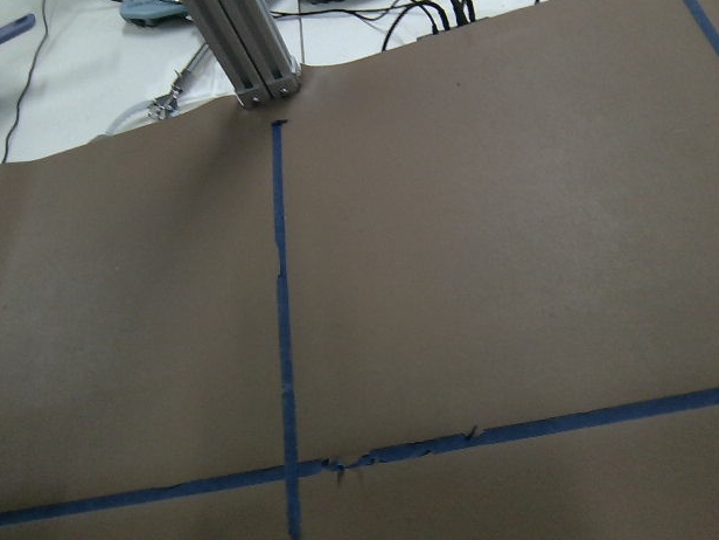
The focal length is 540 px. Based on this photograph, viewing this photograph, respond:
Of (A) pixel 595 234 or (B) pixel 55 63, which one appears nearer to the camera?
(A) pixel 595 234

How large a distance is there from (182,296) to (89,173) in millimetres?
227

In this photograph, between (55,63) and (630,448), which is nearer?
(630,448)

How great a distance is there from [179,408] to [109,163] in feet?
1.036

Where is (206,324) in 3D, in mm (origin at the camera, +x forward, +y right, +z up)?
(467, -133, -47)

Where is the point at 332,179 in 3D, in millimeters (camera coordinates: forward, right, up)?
(502, -26, 84)

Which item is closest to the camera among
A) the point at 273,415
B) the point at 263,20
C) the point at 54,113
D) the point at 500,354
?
the point at 500,354

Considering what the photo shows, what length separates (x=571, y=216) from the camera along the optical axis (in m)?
0.417

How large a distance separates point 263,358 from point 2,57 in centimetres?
92.0

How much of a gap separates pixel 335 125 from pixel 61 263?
313 millimetres

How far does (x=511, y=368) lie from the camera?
377mm

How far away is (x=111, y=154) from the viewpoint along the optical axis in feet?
2.000

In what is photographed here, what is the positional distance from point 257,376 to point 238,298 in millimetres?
76

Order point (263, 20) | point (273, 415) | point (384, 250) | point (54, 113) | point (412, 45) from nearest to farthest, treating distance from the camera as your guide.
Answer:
point (273, 415) < point (384, 250) < point (263, 20) < point (412, 45) < point (54, 113)

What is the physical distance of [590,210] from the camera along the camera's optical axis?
41.4 cm

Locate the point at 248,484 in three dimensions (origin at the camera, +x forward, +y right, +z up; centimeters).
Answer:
(39.2, -8.1, -15.5)

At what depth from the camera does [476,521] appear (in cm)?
34.0

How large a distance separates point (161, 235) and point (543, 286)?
0.358m

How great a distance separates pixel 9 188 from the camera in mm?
633

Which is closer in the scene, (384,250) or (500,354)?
(500,354)

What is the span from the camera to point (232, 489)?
393 mm

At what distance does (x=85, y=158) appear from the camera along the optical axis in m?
0.620

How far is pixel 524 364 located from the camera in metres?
0.376
